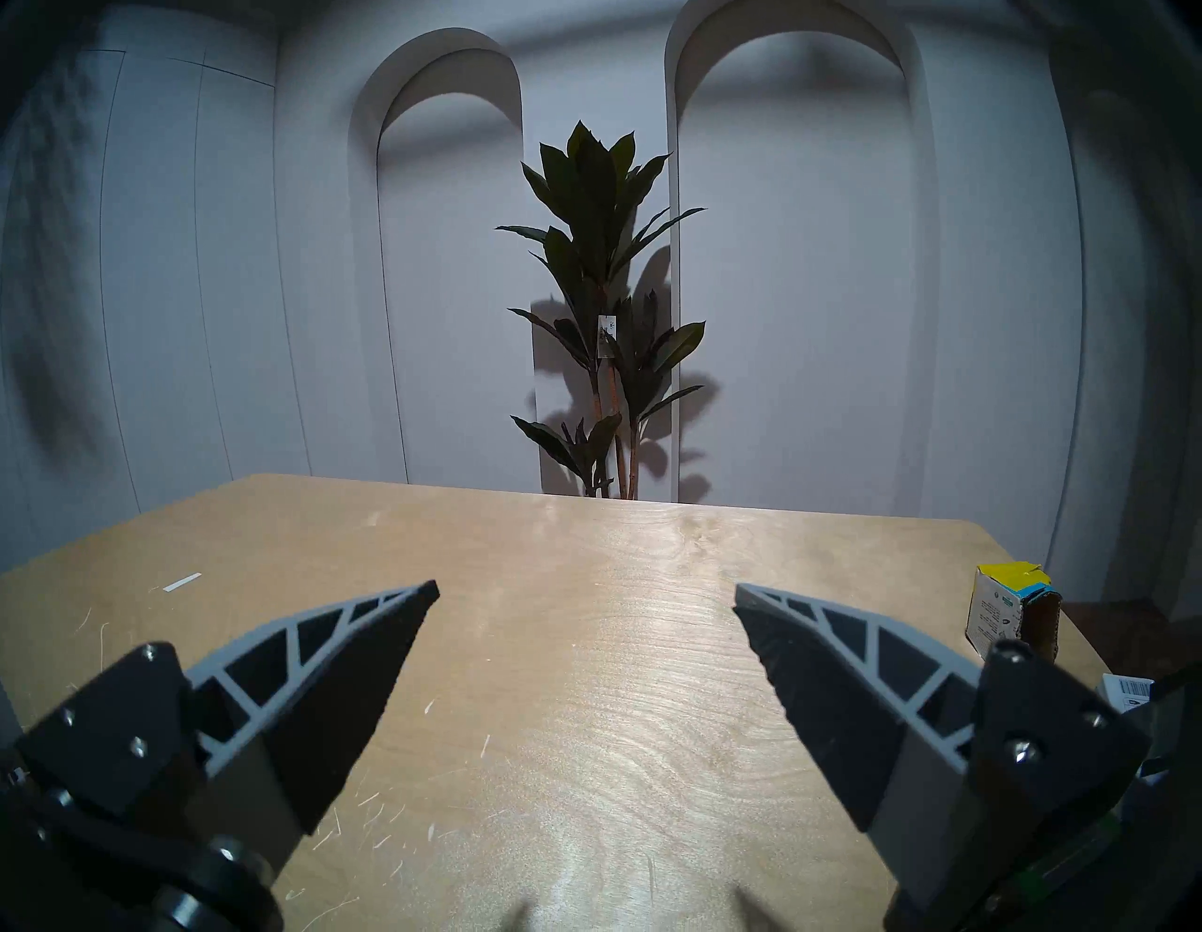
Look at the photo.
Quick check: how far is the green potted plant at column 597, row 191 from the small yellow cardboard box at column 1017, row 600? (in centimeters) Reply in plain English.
Looks like 122.4 cm.

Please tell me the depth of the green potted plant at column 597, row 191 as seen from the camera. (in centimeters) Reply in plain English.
Close to 113.9 cm.

